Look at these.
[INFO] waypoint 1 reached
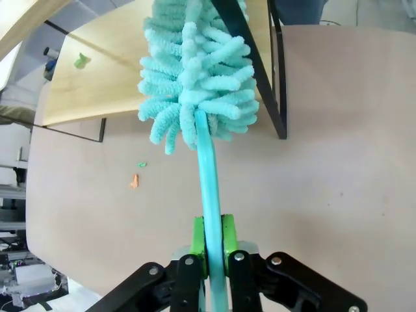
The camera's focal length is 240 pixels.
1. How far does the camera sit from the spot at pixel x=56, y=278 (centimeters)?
About 175.3 cm.
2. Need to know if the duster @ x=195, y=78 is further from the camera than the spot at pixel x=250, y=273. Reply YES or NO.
YES.
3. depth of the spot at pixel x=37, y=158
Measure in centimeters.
It's roughly 62.6 cm from the lens.
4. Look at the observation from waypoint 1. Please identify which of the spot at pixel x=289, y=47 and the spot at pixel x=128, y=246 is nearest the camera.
Pretty sure it's the spot at pixel x=289, y=47.
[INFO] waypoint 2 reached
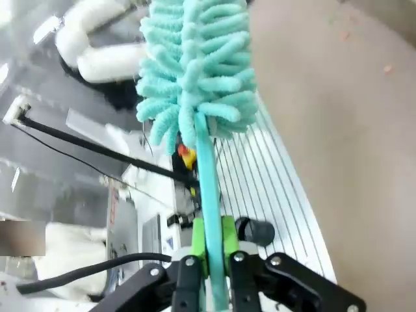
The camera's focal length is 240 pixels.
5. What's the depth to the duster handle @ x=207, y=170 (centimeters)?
Depth: 12.2 cm.
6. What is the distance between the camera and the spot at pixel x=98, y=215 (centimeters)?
Its depth is about 281.2 cm.
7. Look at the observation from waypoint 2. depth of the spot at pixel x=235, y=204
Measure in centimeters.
Maybe 80.3 cm.
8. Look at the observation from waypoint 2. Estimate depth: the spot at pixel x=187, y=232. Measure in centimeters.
The camera is 85.0 cm from the spot at pixel x=187, y=232.
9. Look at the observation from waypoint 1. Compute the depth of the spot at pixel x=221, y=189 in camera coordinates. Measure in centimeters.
The spot at pixel x=221, y=189 sits about 38.9 cm away.
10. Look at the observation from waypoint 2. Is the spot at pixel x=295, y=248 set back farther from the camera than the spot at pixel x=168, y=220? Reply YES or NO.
NO.
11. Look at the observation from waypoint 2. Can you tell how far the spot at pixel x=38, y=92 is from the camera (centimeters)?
Roughly 294.2 cm.
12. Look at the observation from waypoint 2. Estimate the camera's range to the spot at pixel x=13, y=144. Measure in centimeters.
The spot at pixel x=13, y=144 sits about 222.5 cm away.
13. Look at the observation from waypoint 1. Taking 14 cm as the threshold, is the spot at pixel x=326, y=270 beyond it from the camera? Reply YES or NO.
YES.
